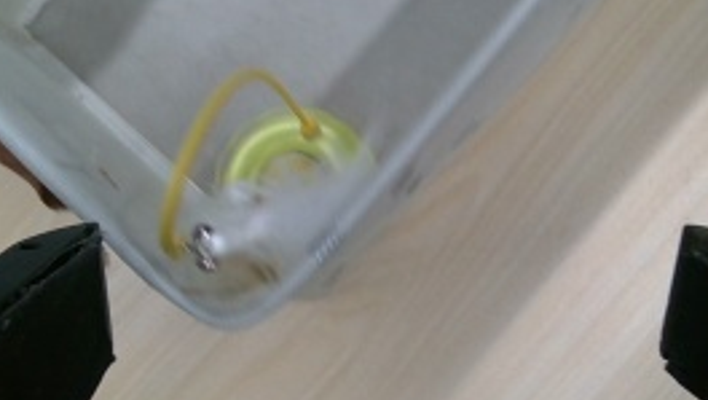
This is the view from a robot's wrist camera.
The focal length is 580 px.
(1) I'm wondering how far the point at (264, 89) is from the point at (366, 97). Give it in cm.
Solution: 6.4
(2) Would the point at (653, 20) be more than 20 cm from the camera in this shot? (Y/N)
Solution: Y
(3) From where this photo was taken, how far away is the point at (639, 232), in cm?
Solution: 34.1
